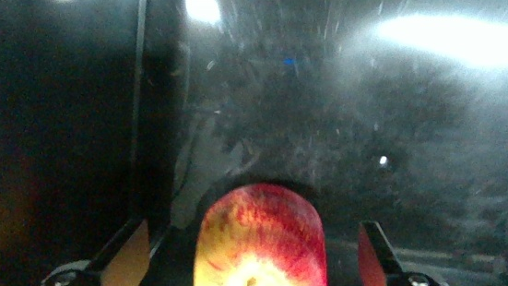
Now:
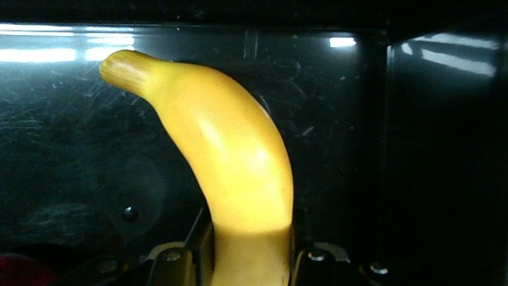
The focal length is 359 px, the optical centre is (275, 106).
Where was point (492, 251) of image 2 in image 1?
out of view
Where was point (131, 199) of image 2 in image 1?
[387, 150]
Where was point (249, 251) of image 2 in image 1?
out of view
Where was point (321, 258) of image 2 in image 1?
on the gripper
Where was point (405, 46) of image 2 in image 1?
out of view
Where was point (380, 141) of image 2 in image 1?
out of view
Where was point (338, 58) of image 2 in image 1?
out of view
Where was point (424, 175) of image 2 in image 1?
out of view
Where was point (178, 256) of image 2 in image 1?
on the gripper
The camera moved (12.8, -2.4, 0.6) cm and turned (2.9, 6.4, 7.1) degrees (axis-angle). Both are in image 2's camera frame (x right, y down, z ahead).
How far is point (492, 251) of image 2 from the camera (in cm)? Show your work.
In image 1: out of view, so can't triangulate
Estimated depth ≈ 12.1 cm
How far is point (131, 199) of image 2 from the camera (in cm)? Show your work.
In image 1: (387, 150)
Lens distortion: small
Without the rotation = (387, 150) rotated by (-2.9, -6.4, -7.1) degrees = (350, 156)
Parallax in x = 350 - 131 = 219 px
Pixels from centre = 350 - 275 = 75 px
Depth = (focal length × move right - pixels from centre × move ahead) / parallax = (359 × 12.8 - 75 × 0.6) / 219 = (4595.2 - 45) / 219 = 4550.2 / 219 = 20.8 cm
